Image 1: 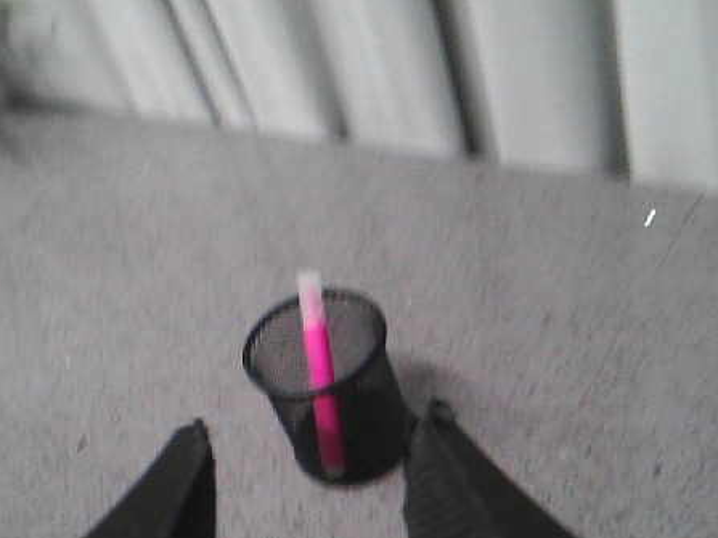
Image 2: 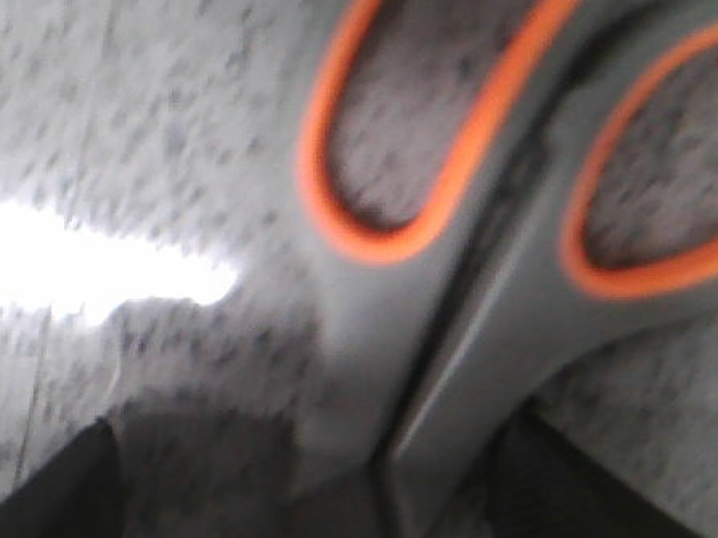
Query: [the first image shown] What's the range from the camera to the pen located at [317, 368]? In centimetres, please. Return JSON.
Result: {"answer_cm": 47.2}
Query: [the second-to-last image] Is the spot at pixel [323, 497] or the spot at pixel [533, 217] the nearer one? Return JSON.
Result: {"answer": "spot at pixel [323, 497]"}
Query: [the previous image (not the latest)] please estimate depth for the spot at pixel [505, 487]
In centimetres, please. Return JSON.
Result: {"answer_cm": 9.1}
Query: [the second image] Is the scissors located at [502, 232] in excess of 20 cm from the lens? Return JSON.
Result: {"answer": false}
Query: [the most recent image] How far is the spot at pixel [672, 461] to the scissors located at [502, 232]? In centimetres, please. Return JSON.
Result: {"answer_cm": 4.4}
